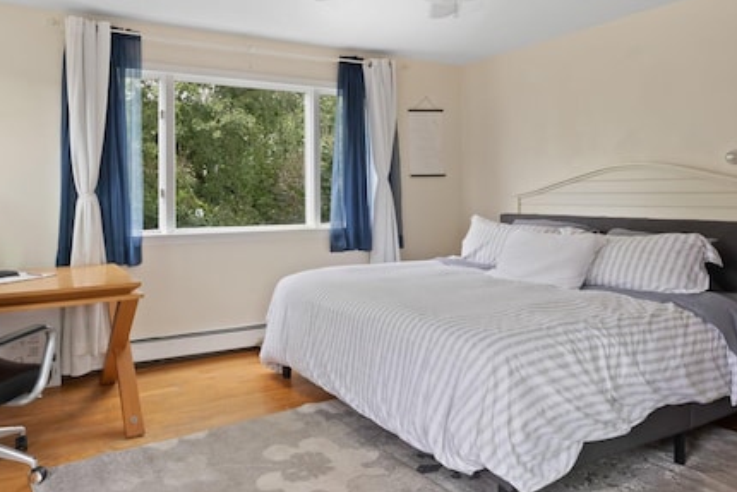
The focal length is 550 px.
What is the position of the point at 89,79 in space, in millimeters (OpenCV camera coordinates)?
(-1753, -1045, 3207)

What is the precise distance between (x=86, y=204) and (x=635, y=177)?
353 centimetres

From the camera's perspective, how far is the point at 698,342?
8.33ft

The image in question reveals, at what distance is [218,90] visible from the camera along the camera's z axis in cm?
395

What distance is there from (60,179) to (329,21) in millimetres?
2030

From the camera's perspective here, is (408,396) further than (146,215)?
No

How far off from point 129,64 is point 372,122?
192 cm

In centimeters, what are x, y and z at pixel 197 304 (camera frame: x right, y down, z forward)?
(-122, 41, 385)

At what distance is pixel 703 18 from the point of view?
11.2ft

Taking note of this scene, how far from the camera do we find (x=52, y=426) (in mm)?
2692

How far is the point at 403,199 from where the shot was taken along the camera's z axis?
188 inches

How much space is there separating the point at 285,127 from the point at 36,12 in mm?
1899

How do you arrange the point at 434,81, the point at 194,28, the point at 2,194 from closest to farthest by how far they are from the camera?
the point at 2,194 → the point at 194,28 → the point at 434,81

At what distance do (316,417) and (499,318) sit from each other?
114 centimetres

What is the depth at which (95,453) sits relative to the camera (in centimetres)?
243

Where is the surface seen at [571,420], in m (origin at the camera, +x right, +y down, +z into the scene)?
(0.68, 0.59, 2.05)

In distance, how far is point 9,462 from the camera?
7.64ft

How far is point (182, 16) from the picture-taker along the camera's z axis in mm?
3352

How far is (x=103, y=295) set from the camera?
245cm

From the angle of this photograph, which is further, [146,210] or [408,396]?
[146,210]

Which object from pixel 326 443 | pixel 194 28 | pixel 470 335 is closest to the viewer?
pixel 470 335

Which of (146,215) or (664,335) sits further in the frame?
(146,215)

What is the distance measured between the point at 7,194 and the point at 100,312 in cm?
92
